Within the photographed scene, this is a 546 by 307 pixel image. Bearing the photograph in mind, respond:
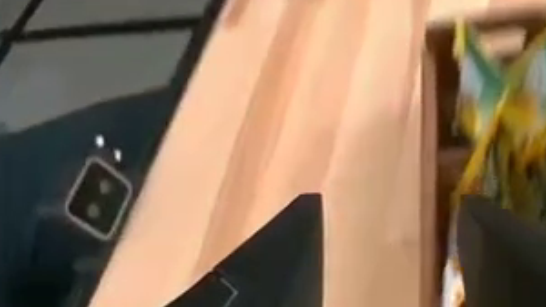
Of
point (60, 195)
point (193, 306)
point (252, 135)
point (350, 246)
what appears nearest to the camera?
point (193, 306)

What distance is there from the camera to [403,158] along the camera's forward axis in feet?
1.198

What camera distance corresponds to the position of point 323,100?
420mm

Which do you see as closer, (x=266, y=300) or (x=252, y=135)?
(x=266, y=300)

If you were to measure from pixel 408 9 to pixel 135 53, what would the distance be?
1753 mm

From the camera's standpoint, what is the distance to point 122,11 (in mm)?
2261

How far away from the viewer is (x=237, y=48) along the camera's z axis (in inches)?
19.31

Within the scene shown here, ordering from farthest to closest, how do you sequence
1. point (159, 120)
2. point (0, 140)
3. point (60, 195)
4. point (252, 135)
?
1. point (0, 140)
2. point (159, 120)
3. point (252, 135)
4. point (60, 195)

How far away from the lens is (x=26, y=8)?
259.4cm

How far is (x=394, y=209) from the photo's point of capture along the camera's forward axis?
0.348 m

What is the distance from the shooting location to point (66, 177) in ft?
1.304

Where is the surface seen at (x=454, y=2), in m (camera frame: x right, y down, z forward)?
(0.135, -0.112, 0.421)

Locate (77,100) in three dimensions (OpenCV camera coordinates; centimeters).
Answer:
(-64.3, -17.9, 205.8)

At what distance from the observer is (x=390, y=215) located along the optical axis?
347mm

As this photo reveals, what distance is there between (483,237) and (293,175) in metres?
0.306

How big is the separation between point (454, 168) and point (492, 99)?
40 mm

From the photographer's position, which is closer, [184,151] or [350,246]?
[350,246]

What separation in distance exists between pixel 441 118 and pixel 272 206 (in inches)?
4.91

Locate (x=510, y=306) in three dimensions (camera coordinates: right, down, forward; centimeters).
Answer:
(3.3, 2.1, 7.9)

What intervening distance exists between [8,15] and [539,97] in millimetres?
2721

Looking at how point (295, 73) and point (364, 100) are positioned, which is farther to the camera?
point (295, 73)

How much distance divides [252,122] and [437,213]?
0.603 ft

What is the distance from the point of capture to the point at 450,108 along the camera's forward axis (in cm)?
33.2
